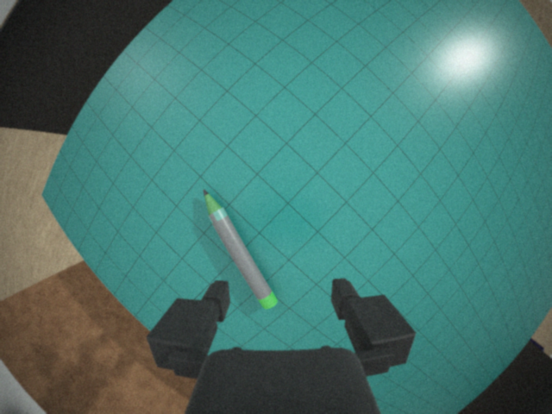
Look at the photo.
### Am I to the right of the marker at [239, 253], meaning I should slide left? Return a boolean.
True

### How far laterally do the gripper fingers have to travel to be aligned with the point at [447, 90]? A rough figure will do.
21 cm right to line up with the point at [447, 90].

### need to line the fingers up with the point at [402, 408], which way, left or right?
Going by the photo, right.

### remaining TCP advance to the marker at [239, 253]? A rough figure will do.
Approx. 7 cm.

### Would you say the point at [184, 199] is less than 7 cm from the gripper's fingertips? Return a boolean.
False

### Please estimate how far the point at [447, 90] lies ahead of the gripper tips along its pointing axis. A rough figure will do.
Looks like 8 cm.

